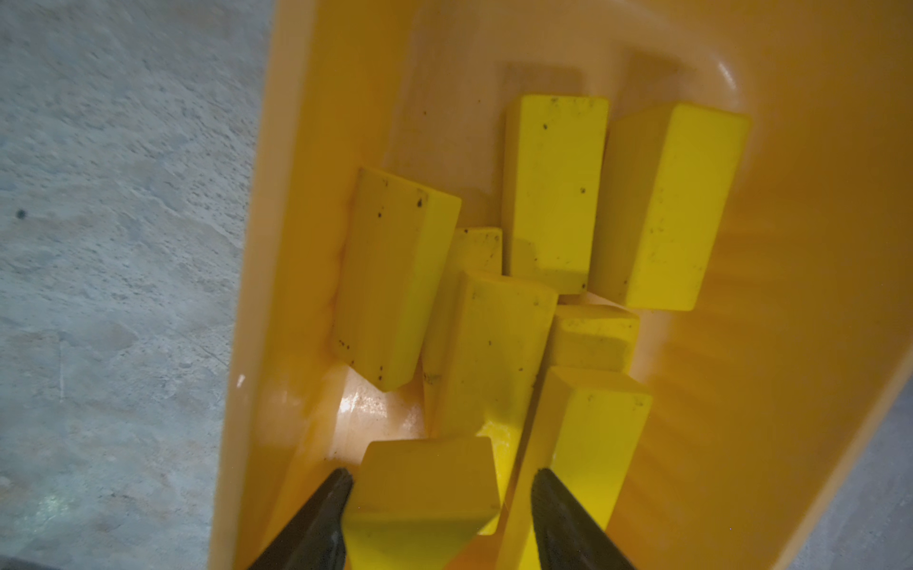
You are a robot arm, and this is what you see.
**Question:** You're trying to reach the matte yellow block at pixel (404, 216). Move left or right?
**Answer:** Going by the photo, left.

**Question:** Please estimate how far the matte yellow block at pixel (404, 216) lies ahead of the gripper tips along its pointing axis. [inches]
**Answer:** 1.1 in ahead.

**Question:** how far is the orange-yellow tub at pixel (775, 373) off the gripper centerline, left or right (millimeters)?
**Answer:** From here, 109 mm to the right.

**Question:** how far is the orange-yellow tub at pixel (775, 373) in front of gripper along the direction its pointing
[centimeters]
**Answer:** About 2.1 cm.

